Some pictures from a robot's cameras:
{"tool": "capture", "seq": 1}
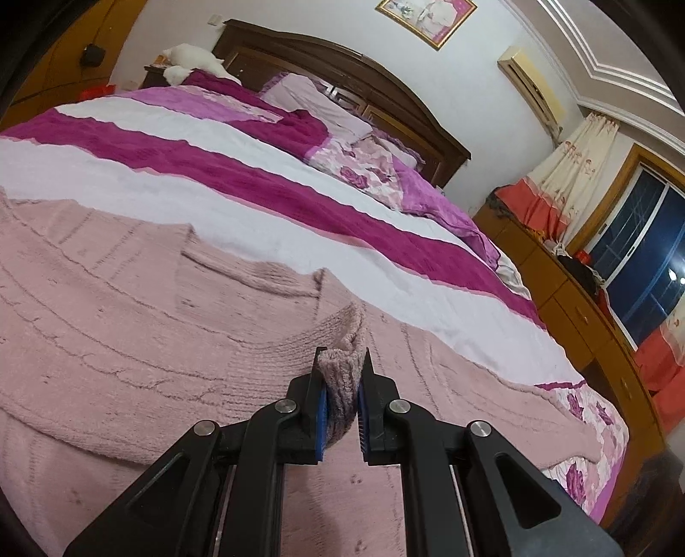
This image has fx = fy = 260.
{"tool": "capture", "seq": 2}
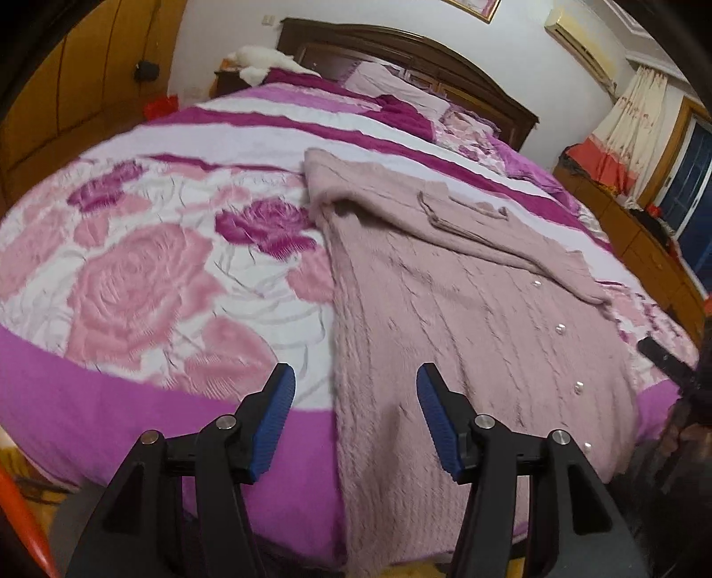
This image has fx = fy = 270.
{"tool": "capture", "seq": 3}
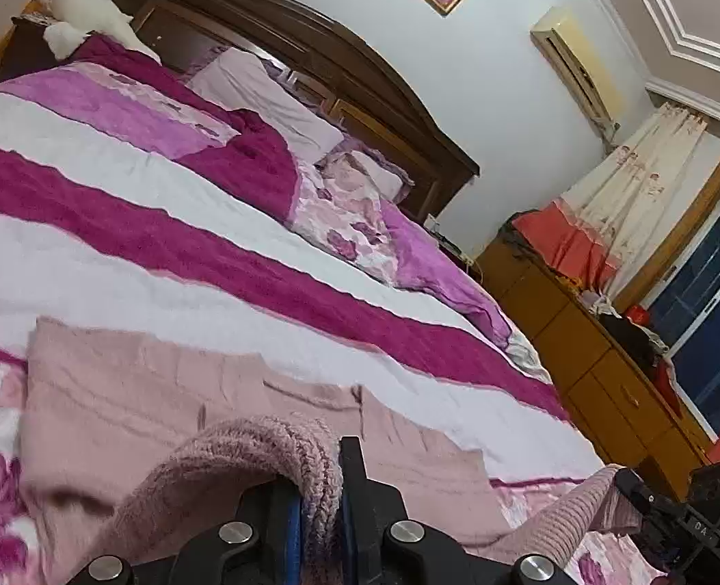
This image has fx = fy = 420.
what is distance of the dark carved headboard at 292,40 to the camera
I'd estimate 169.4 centimetres.
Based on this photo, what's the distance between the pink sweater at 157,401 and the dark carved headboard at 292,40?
I'd say 189.3 centimetres.
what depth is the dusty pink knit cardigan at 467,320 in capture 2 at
It's about 19.2 centimetres away.
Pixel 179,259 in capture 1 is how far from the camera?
Estimated at 18.5 centimetres.
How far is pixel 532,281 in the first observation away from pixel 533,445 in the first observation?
170.6 centimetres
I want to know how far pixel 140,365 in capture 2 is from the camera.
Its depth is about 10.8 centimetres.
